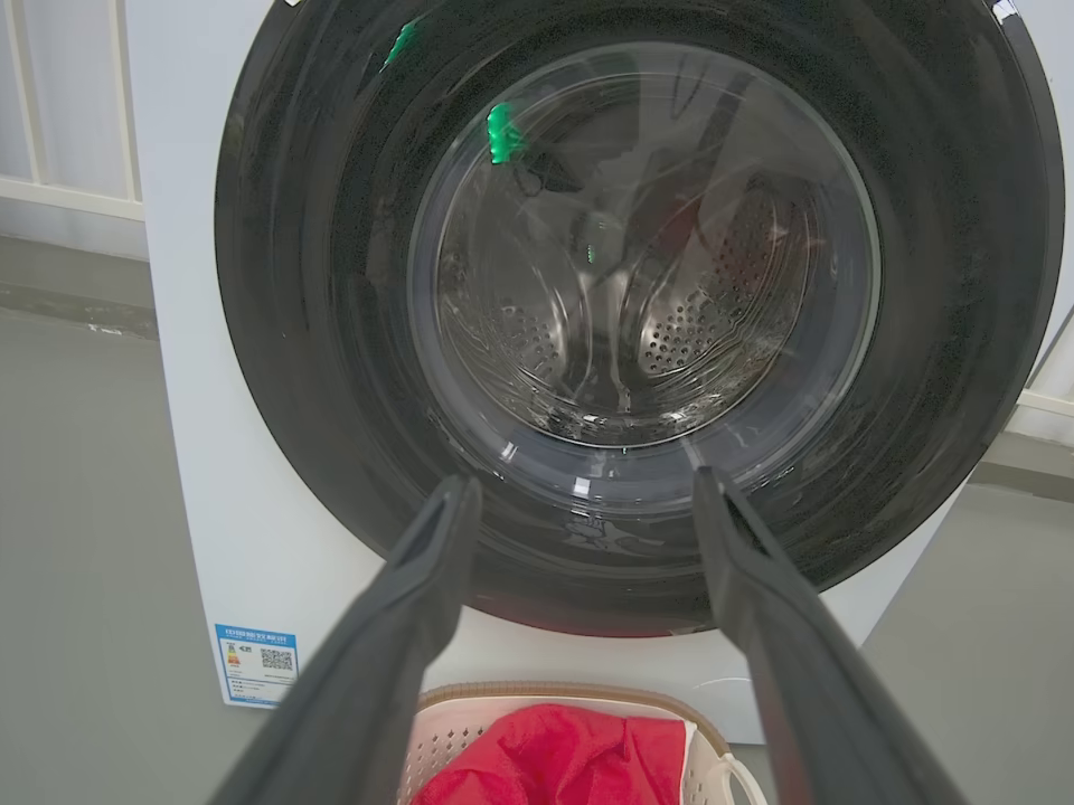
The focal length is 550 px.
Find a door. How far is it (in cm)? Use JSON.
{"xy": [950, 281], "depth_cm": 29.8}
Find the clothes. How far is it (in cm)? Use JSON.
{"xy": [558, 760], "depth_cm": 39.9}
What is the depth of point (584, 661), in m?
0.468
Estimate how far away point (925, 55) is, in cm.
24.1
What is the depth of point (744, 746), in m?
0.552
